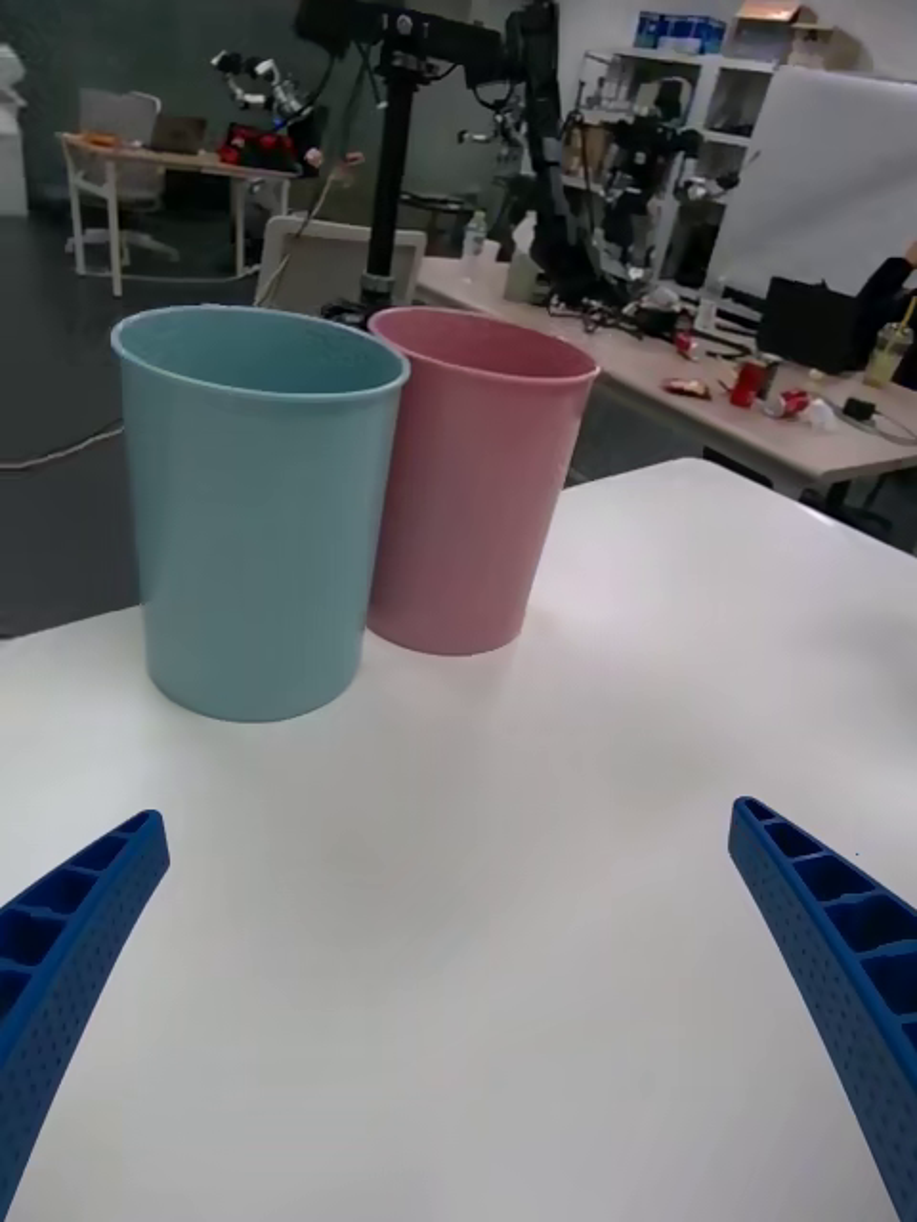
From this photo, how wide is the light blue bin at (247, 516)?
The span of the light blue bin at (247, 516) from edge to edge is 14.6cm.
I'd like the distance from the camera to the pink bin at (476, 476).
From the viewpoint of this photo, the pink bin at (476, 476) is 49.3cm away.
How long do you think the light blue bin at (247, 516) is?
The real-world length of the light blue bin at (247, 516) comes to approximately 26.7cm.
